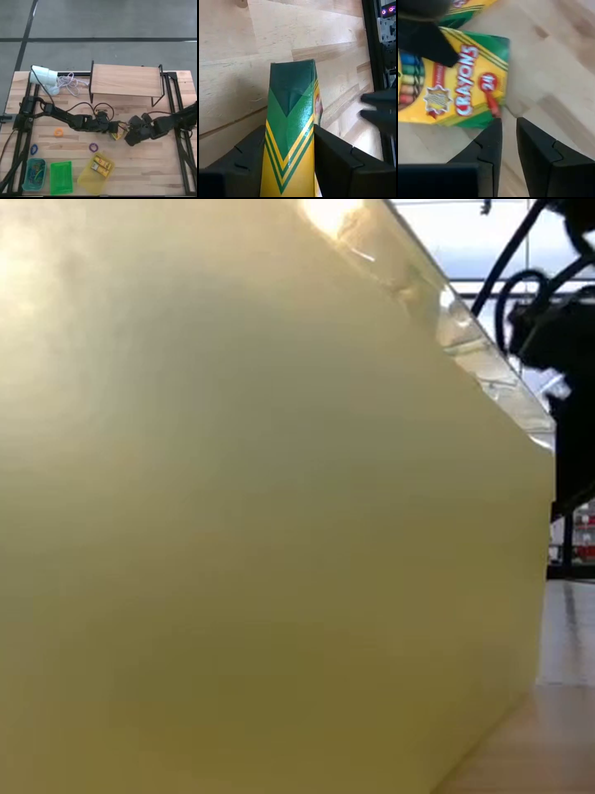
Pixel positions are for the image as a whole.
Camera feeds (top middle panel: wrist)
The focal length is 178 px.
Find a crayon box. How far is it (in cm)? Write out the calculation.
Position in the image: (290, 123)
Opposite edges: (266, 128), (313, 128)
Apparent span = 313 − 266 = 47 px
Actual span ≈ 2.4 cm
Distance from the camera = focal length × actual span / apparent span = 178 × 2.4 / 47 = 9.1 cm
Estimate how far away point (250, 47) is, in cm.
13.4
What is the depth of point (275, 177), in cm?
8.1
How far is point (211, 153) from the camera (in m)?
0.11
